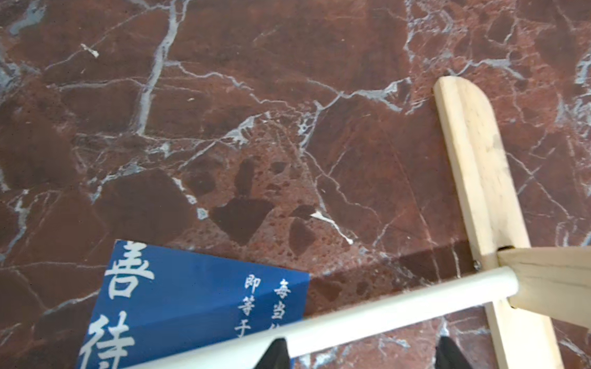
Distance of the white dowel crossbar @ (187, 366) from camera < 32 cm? yes
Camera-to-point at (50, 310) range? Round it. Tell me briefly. 20 cm or so.
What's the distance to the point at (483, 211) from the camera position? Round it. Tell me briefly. 18 cm from the camera.
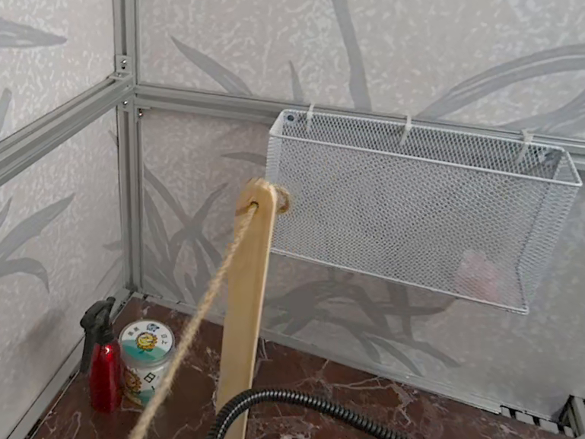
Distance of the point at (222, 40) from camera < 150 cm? yes
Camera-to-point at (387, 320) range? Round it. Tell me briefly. 95 cm or so.
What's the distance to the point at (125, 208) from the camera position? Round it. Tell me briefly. 92 cm from the camera.
